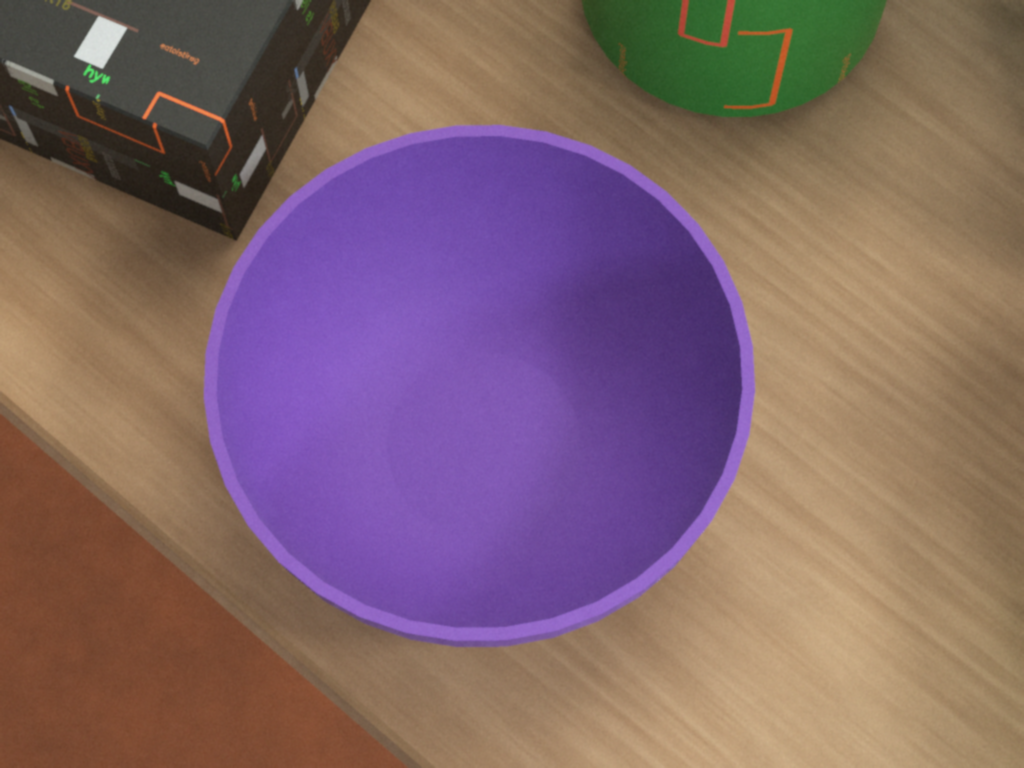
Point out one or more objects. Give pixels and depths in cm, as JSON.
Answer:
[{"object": "bowl", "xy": [479, 385], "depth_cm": 54.1}]

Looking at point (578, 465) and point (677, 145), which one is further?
point (677, 145)

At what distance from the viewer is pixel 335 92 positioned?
0.576m

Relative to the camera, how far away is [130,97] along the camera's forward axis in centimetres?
51.3

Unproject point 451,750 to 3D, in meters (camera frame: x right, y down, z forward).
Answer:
(-0.015, 0.091, 0.512)

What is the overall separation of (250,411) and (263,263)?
0.037m

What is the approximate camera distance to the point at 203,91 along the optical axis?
51.3 cm

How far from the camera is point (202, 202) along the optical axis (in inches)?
21.42

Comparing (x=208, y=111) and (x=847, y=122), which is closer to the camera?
(x=208, y=111)

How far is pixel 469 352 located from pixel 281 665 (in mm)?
935

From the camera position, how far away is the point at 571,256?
53.4 centimetres

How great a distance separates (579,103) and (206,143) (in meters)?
0.117

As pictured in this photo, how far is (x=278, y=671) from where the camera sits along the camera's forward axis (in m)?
1.443

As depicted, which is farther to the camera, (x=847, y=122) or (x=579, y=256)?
(x=847, y=122)

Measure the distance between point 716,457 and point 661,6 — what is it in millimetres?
118

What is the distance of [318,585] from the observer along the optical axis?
46.8 cm

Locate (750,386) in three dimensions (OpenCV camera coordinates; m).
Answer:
(0.056, 0.001, 0.484)

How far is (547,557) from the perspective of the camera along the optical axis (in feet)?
1.715
